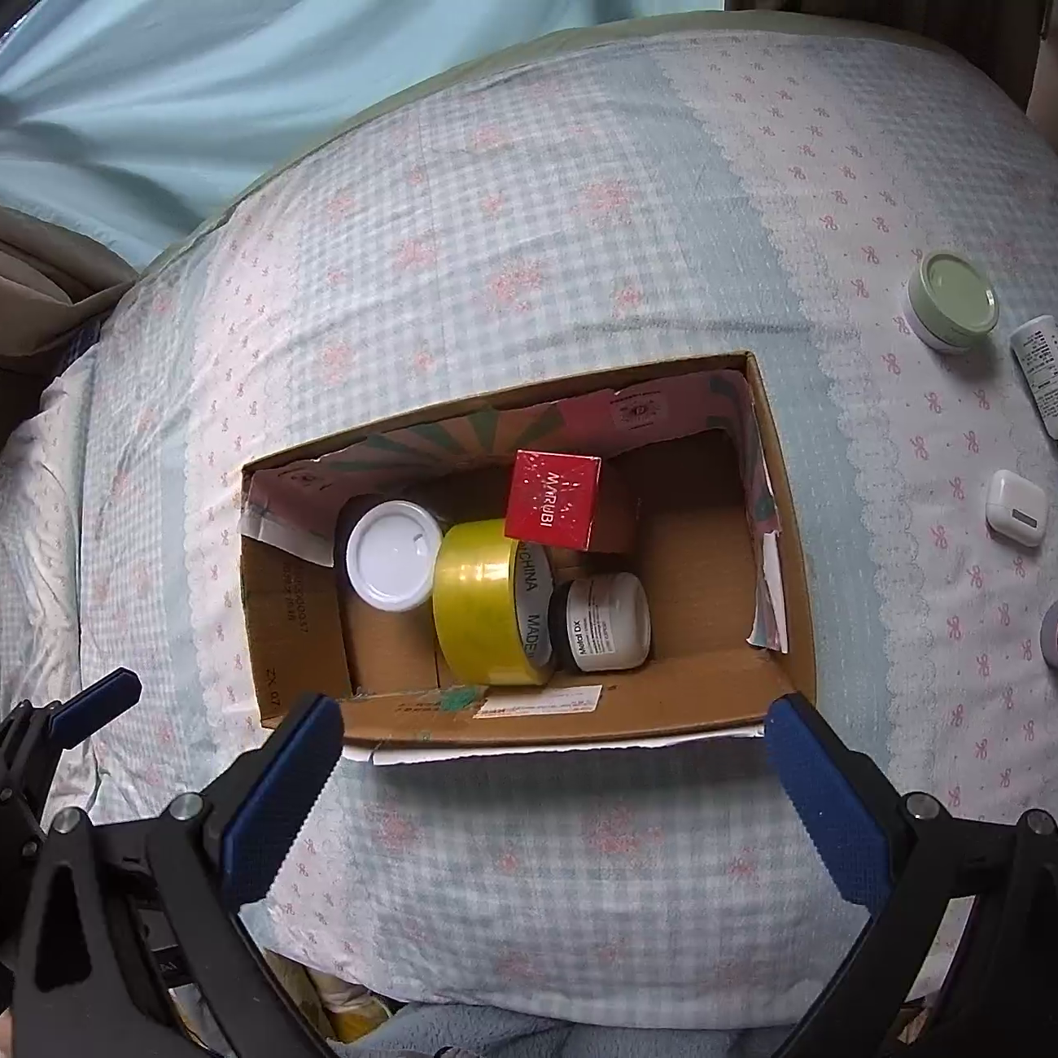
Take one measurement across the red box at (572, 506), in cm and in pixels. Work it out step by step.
True span ≈ 4.1 cm
Edges: (567, 547), (579, 455)
Span in pixels = √((579 - 567)² + (547 - 455)²) = 93 px
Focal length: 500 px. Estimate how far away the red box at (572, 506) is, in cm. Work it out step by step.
Distance from the camera = focal length × true span / span in pixels = 500 × 4.1 / 93 = 22.0 cm
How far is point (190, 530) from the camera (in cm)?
42.9
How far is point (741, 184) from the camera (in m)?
0.29
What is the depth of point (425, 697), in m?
0.30
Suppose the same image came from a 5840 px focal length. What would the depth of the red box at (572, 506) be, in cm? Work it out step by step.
Distance from the camera = focal length × true span / span in pixels = 5840 × 4.1 / 93 = 257.5 cm
